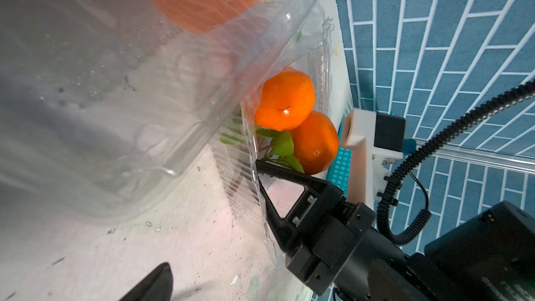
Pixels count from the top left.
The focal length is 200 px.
Input: To get my fingers lined up with the orange at pixel (314,136), which way and how far do I move sideways, in m? Answer in a sentence.
Output: The left-right offset of the orange at pixel (314,136) with respect to the end effector is 0.039 meters to the right.
Input: how far ahead along the gripper direction is the orange at pixel (314,136)
Give it in m. Answer in a sentence.
Output: The approach depth from the fingertips to the orange at pixel (314,136) is about 0.106 meters.
